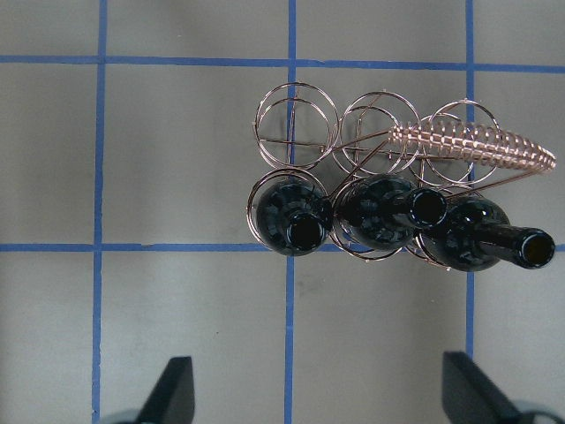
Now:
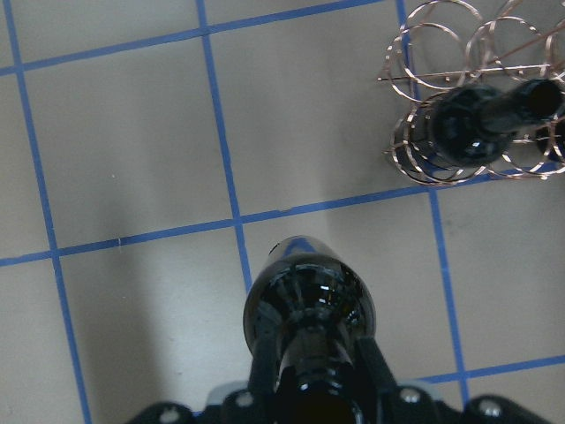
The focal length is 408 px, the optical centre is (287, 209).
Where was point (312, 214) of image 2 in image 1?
[173, 253]
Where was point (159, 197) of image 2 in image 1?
[24, 210]
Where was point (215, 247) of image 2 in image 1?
[71, 269]
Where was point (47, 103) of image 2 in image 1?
out of view
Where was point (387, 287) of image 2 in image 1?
[232, 336]
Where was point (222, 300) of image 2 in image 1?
[67, 323]
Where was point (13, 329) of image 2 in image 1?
out of view
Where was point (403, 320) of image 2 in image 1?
[241, 370]
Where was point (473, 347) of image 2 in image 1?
[304, 407]
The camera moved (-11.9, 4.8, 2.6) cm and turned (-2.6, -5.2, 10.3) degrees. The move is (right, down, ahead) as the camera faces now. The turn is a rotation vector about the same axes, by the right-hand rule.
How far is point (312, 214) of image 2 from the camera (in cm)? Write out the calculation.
Match in image 1: (173, 253)
Lens distortion: small
With the camera's turn undone = (173, 253) rotated by (2.6, 5.2, -10.3) degrees = (220, 250)
Parallax in x = 220 − 312 = -92 px
Pixels from centre = 220 − 287 = -67 px
Depth = (focal length × move right − pixels from centre × move ahead) ÷ parallax = (408 × (-11.9) − (-67) × 2.6) ÷ (-92) = (-4855.2 − (-174.2)) ÷ (-92) = -4681 ÷ (-92) = 50.9 cm
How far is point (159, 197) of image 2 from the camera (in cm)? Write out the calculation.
Match in image 1: (24, 210)
Lens distortion: small
With the camera's turn undone = (24, 210) rotated by (2.6, 5.2, -10.3) degrees = (76, 233)
Parallax in x = 76 − 159 = -83 px
Pixels from centre = 76 − 287 = -211 px
Depth = (focal length × move right − pixels from centre × move ahead) ÷ parallax = (408 × (-11.9) − (-211) × 2.6) ÷ (-83) = (-4855.2 − (-548.6)) ÷ (-83) = -4306.6 ÷ (-83) = 51.9 cm
